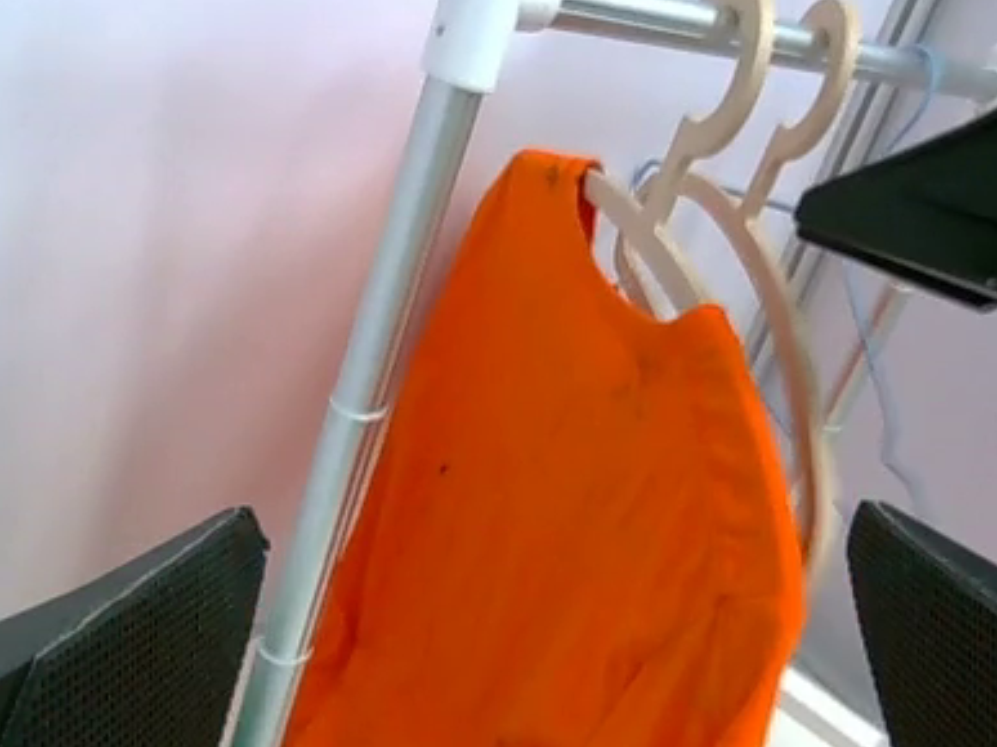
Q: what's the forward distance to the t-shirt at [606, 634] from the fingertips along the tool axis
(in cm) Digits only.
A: 12.1
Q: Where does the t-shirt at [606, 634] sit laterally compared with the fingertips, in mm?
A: right: 21
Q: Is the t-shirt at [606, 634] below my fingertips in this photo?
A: yes
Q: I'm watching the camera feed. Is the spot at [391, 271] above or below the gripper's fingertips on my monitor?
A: above
